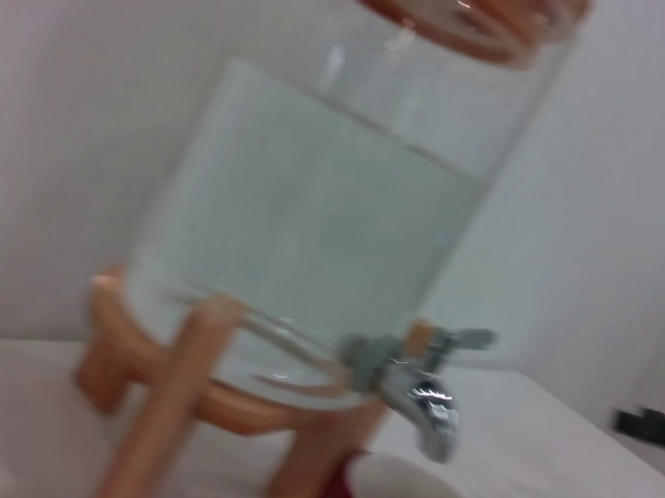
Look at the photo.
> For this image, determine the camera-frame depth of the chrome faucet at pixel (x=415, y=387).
roughly 0.279 m
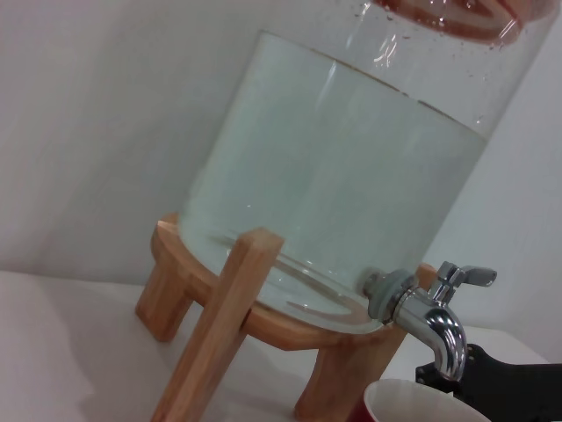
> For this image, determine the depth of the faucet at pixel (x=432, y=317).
roughly 0.273 m
